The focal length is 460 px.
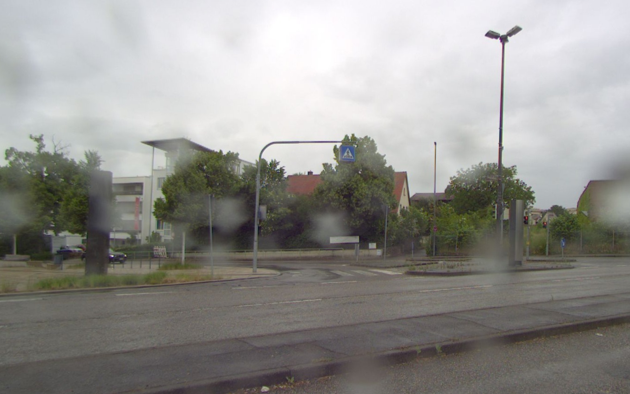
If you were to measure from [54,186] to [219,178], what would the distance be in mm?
24883

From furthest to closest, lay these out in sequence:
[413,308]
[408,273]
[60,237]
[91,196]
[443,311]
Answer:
[60,237]
[91,196]
[408,273]
[413,308]
[443,311]

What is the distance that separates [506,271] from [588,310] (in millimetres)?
9315

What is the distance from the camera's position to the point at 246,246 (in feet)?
160

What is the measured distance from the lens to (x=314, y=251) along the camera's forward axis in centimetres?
4642

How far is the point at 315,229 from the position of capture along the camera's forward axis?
154 feet

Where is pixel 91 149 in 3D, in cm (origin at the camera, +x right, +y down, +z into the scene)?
(-1559, -316, 3218)

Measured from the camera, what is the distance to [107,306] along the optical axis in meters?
8.55

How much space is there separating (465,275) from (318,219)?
32355mm

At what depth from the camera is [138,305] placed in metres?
8.68

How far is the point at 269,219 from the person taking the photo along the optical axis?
153ft

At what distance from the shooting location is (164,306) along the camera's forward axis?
8756mm

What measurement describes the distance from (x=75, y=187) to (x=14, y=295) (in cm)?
2288

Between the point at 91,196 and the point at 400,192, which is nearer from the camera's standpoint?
the point at 91,196

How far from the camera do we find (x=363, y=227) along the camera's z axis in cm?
4487

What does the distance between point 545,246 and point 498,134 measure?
22742mm

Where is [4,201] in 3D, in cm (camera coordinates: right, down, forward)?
(-2357, 32, 3486)

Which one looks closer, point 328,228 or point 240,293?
point 240,293

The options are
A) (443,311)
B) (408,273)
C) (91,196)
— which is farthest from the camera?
(91,196)

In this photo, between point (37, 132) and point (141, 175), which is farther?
point (141, 175)

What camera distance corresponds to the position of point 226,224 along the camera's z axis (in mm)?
49588

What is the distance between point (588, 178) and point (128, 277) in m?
77.2

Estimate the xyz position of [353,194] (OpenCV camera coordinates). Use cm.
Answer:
(346, -21, 4188)
